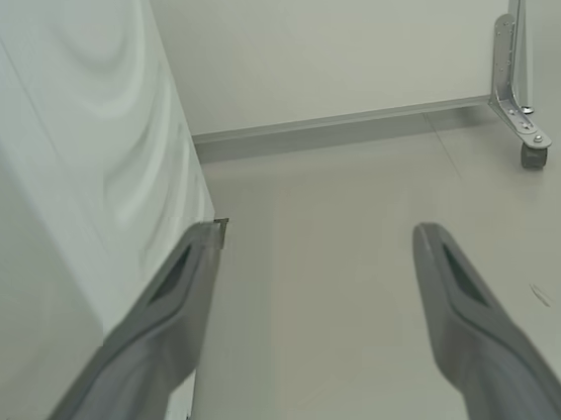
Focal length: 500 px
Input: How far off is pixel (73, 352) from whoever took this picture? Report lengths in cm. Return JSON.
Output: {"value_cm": 41.7}
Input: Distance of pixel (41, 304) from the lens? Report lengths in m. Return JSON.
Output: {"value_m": 0.382}
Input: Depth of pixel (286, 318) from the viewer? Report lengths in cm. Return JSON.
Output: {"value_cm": 70.4}
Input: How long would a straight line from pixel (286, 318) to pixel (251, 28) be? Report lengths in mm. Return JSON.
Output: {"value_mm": 508}
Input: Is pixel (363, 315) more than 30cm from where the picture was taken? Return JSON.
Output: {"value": true}
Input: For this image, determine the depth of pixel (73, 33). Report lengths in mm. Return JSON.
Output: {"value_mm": 432}
